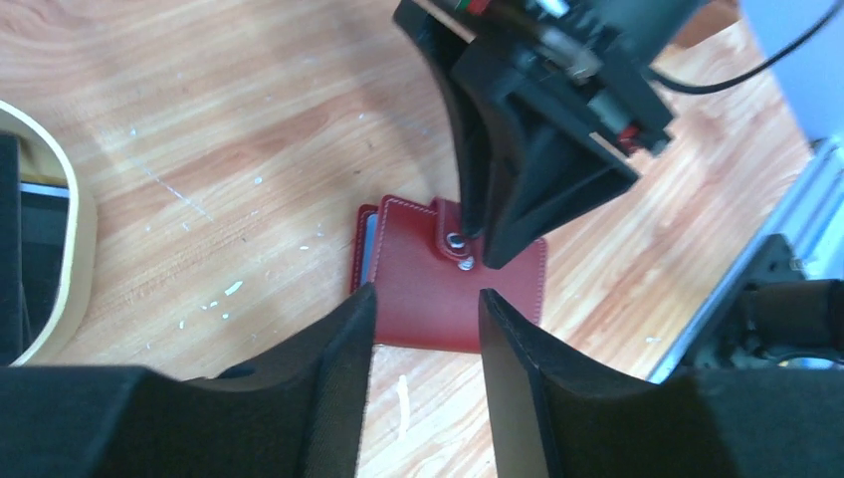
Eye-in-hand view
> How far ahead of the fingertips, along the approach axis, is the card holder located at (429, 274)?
0.048 m or so.
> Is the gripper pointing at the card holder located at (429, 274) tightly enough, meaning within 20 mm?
Nope
